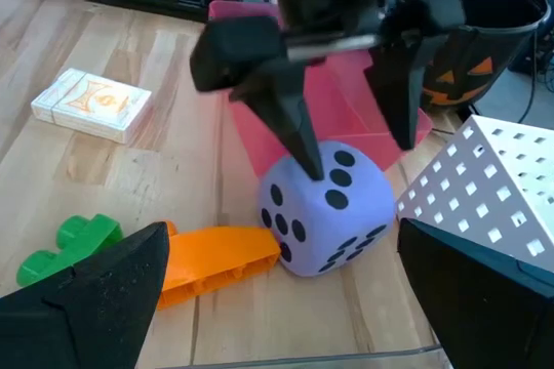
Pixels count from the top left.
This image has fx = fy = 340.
(1) If the camera pans steadily, which direction, right or left, keeps the green block at [84, 236] in view the longest?
Solution: left
(2) If a person described the purple die at [328, 216] as being to the left of the green block at [84, 236] here, did they get it right?
Solution: no
(3) To swap the places of the purple die at [328, 216] and the orange block at [219, 254], which way in the image must the orange block at [219, 254] move, right or left?
Solution: right
(4) Would it be wrong to say the gripper is to the left of the orange block at [219, 254] in the wrist camera image?
Solution: yes
